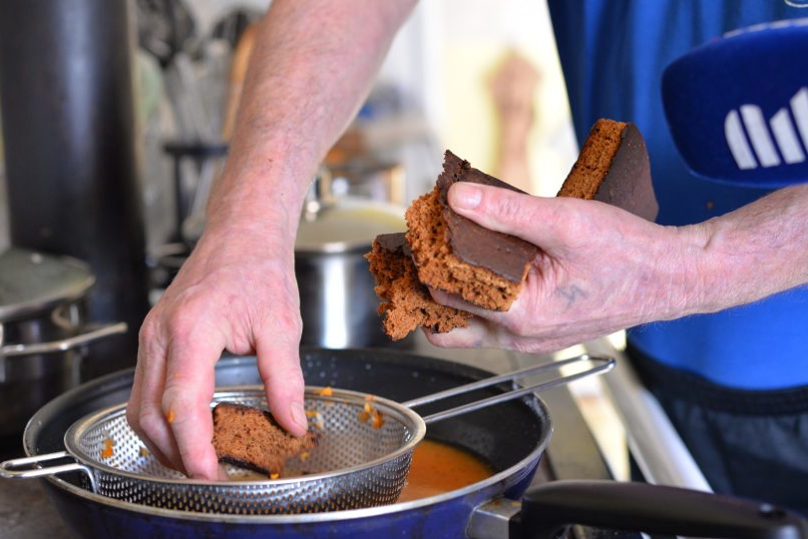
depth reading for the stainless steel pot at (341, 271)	1.39 m
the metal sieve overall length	0.36 m
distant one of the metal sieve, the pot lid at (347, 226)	The pot lid
